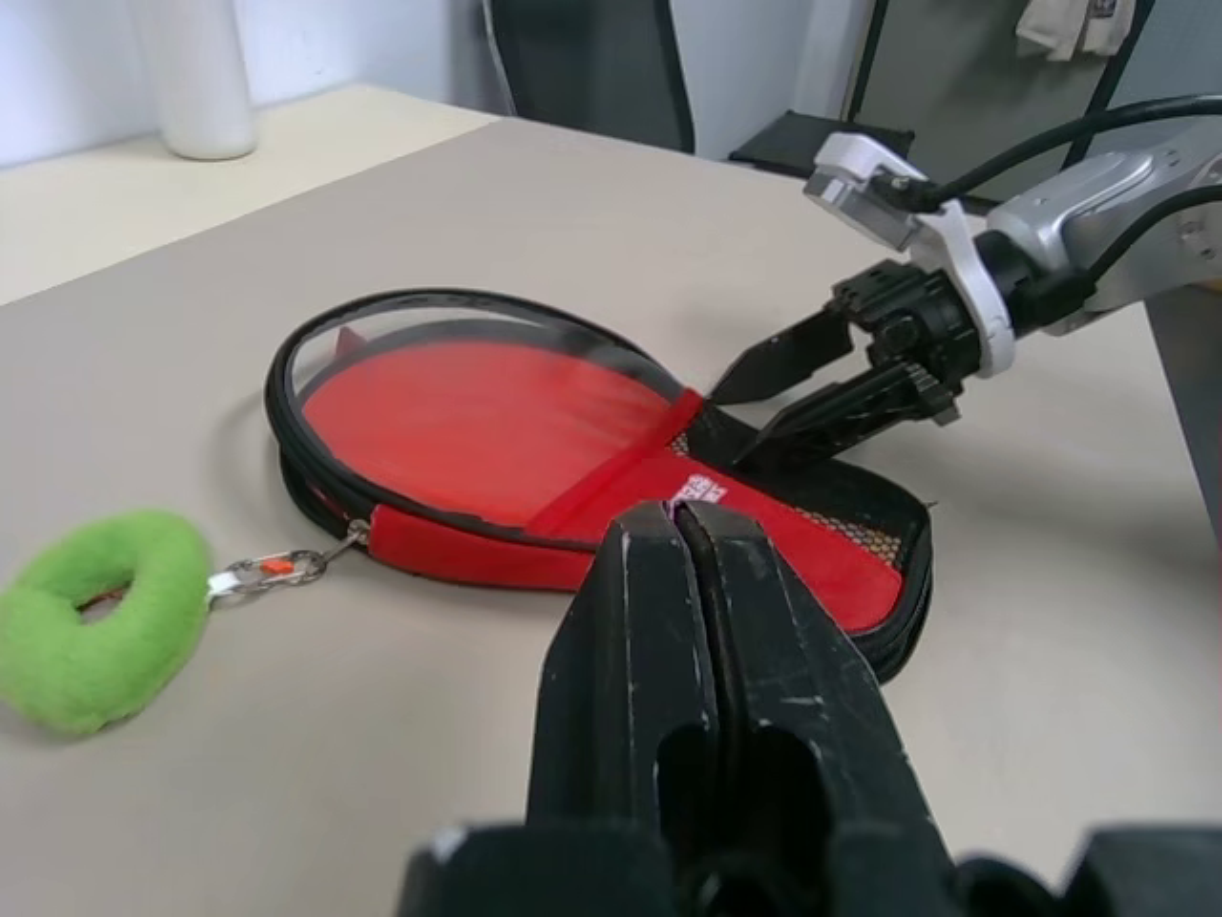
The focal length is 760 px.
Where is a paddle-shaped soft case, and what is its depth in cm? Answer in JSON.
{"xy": [485, 425], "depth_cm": 32.1}
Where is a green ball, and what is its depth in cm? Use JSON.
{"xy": [73, 673], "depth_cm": 20.8}
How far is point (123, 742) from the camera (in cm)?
21.4
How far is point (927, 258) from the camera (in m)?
0.30
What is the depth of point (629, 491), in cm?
29.9
